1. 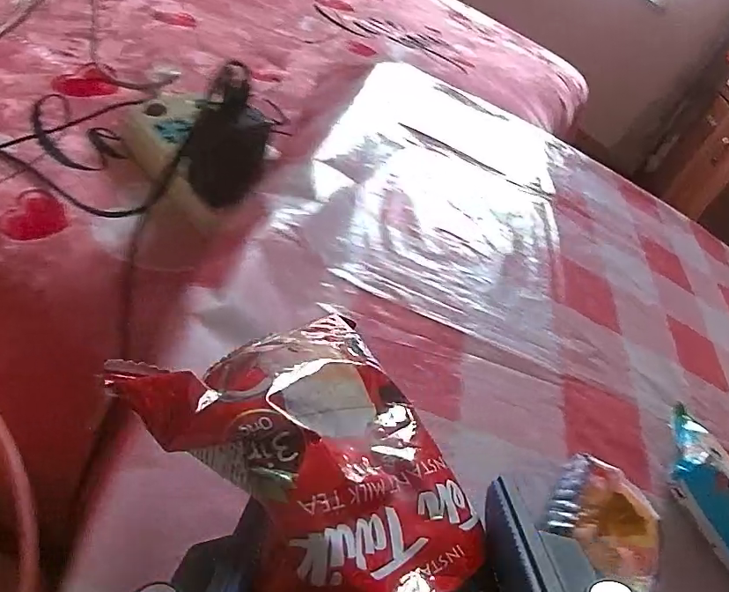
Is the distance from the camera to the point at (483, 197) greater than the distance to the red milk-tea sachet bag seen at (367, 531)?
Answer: yes
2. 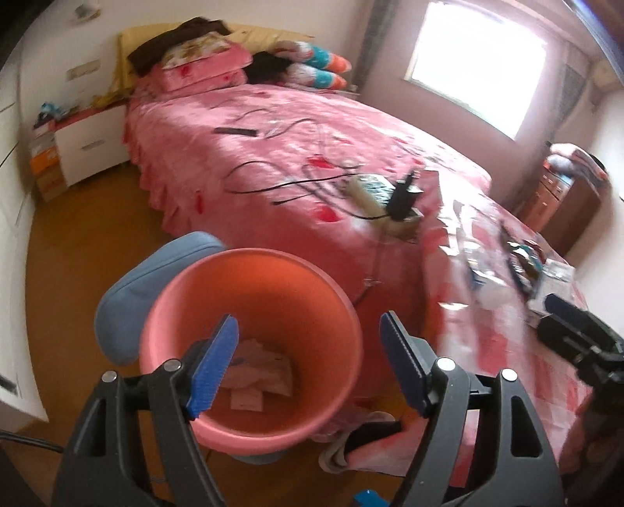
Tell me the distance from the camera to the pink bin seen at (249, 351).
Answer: The pink bin seen at (249, 351) sits about 0.316 metres away.
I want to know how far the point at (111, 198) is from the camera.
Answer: Maybe 0.980 metres.
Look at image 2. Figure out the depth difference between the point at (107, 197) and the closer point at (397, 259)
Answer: 0.612 metres farther.
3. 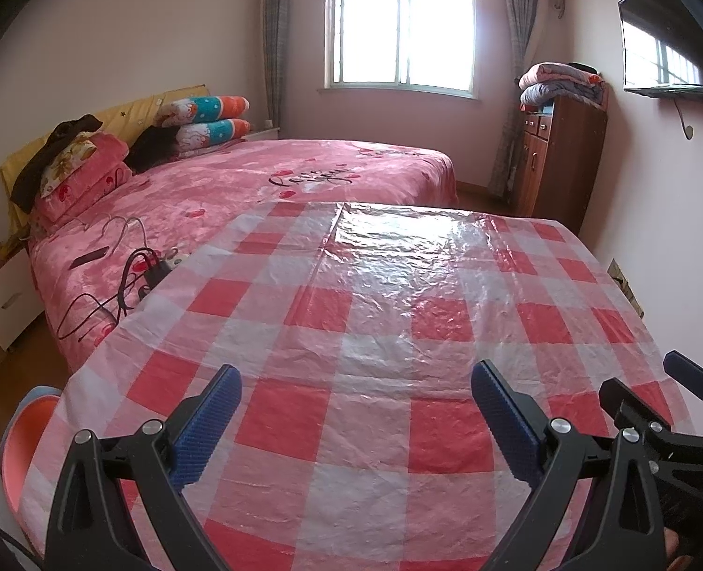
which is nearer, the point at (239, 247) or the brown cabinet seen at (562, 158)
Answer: The point at (239, 247) is closest.
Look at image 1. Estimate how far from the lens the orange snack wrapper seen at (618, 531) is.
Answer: The depth is 0.186 metres.
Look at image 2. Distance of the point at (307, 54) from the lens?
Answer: About 1.391 metres.
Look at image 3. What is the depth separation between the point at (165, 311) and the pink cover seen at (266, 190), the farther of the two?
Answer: The pink cover seen at (266, 190) sits 0.573 metres further back.
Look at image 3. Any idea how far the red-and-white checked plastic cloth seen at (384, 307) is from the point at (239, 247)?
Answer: Looks like 0.214 metres.
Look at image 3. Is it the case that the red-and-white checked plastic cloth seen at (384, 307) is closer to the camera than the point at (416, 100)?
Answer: yes
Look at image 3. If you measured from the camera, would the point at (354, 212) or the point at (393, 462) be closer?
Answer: Looks like the point at (393, 462).
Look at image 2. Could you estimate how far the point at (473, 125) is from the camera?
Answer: The depth is 1.833 metres.
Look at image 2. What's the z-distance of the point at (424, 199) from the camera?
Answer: Depth: 0.406 metres.
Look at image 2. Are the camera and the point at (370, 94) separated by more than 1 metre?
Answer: yes
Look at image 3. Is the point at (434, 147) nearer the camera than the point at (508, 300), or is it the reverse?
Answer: I'd say the point at (508, 300).
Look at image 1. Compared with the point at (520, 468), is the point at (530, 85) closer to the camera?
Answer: no
